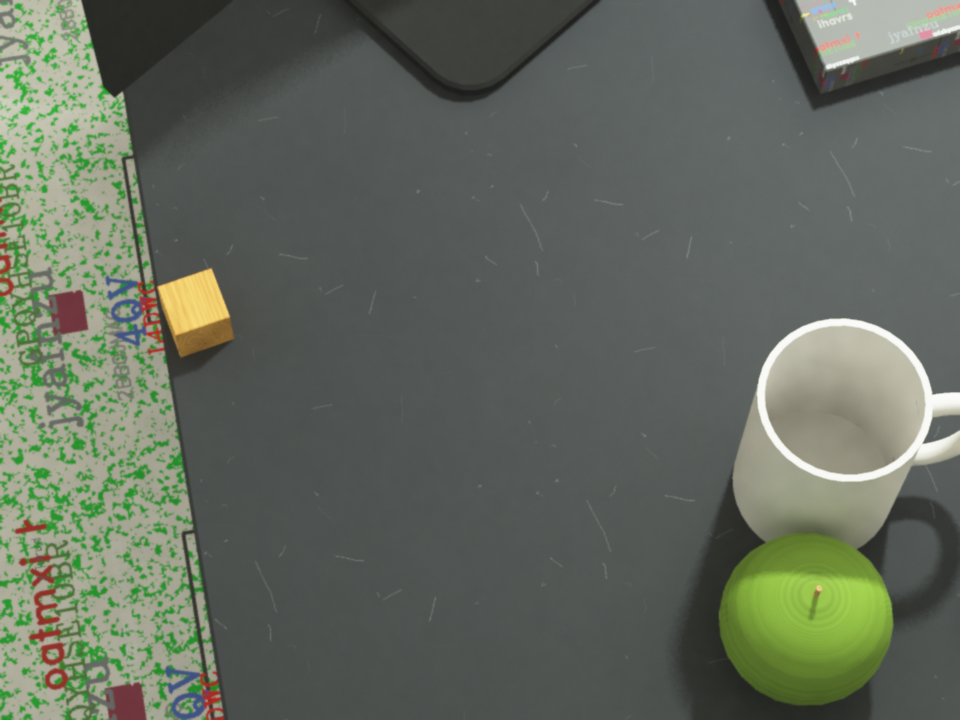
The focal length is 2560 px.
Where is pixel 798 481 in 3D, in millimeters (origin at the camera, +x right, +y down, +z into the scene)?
(144, 55, 1157)

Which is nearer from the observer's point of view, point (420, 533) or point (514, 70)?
point (420, 533)

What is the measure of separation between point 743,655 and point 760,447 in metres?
0.095

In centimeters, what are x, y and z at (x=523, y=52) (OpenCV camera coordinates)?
(2.3, -16.0, 133.6)

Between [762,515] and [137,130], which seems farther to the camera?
[137,130]

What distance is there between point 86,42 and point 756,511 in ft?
3.604

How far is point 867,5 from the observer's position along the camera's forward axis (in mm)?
1332

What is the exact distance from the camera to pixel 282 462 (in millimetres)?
1257

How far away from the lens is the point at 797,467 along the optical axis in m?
1.144

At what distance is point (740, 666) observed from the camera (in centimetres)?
117.7

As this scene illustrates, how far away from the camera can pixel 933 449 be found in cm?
123.0

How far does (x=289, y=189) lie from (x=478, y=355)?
134 mm

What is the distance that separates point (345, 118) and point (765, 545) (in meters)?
0.326

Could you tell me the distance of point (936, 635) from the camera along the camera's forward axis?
1.227 metres

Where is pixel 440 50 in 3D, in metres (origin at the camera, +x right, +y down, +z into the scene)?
(-0.021, -0.161, 1.336)

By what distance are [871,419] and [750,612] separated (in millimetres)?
136

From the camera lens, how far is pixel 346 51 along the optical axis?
134.7 cm

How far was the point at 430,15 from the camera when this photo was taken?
1344mm

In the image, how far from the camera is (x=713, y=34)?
135.3cm

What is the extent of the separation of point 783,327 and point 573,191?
129 millimetres
